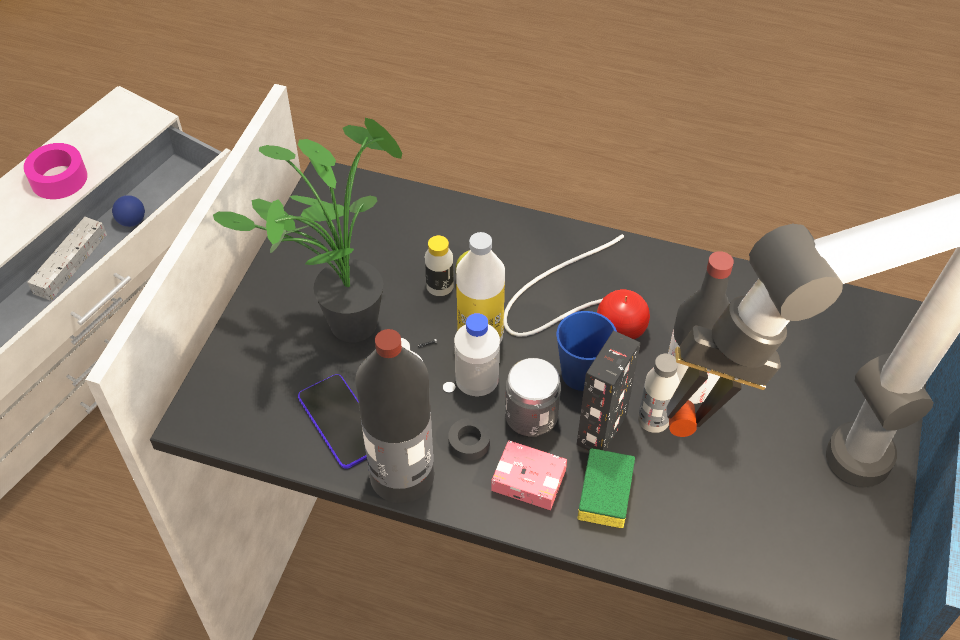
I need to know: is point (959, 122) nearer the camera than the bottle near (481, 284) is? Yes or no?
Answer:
no
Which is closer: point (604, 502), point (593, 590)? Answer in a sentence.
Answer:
Comparing point (604, 502) with point (593, 590), the nearer to the camera is point (604, 502).
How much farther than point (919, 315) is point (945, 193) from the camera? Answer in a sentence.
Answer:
Relative to the camera, point (945, 193) is deeper than point (919, 315) by 182 centimetres.
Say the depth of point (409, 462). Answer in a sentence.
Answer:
In camera coordinates, point (409, 462) has a depth of 146 centimetres.
